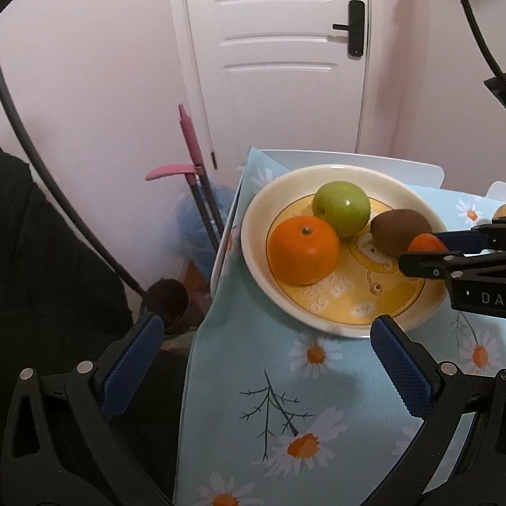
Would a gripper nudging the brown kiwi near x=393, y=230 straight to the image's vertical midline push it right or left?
left
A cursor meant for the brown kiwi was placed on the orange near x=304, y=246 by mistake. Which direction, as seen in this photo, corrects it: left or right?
right
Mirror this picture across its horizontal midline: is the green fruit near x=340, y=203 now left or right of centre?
right
